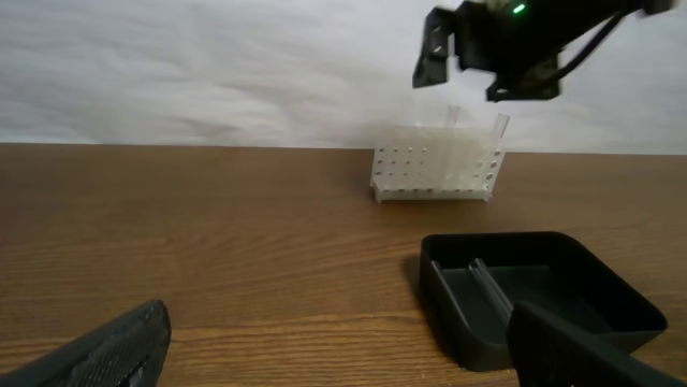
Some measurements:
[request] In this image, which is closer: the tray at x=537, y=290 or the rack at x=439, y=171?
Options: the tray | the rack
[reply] the tray
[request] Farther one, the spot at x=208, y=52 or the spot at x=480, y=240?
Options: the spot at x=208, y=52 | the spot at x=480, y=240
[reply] the spot at x=208, y=52
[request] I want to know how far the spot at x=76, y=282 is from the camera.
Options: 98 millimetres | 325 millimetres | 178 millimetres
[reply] 325 millimetres
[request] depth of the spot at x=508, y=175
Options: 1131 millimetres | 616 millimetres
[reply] 616 millimetres
